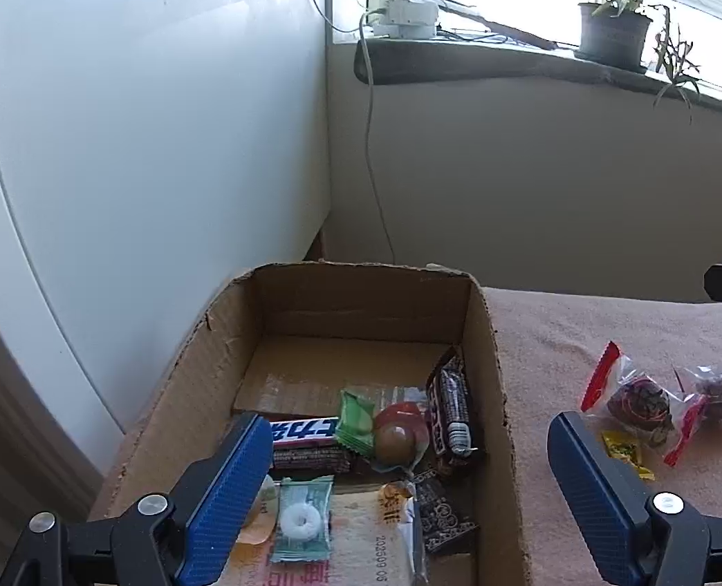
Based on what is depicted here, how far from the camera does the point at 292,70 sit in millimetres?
518

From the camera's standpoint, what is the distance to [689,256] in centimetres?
70.1

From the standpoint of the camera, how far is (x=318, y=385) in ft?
0.92

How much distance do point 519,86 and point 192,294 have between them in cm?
59.4

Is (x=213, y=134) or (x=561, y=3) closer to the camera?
(x=213, y=134)

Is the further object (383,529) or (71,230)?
(71,230)

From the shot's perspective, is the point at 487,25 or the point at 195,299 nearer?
the point at 195,299

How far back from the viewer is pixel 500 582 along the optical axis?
142mm

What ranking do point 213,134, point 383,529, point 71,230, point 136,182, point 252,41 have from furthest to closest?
point 252,41 > point 213,134 > point 136,182 > point 71,230 > point 383,529

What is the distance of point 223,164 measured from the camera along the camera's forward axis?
15.36 inches

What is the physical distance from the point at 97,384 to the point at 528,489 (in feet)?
0.89

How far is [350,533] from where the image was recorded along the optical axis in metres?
0.16

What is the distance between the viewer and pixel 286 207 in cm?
57.7

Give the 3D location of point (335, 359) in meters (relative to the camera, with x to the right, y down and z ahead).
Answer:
(-0.018, 0.048, 0.303)

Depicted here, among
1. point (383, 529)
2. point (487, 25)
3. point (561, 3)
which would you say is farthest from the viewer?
point (561, 3)

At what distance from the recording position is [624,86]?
56.6cm

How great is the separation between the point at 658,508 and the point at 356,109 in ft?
2.40

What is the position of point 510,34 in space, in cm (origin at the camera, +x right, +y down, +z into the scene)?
(36.2, -66.9, 89.7)

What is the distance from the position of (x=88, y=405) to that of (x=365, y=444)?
171mm

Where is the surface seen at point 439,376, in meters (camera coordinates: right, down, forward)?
(0.045, 0.048, 0.239)

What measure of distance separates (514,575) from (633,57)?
2.640 ft

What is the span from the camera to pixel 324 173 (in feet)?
2.42

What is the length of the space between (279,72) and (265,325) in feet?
1.12
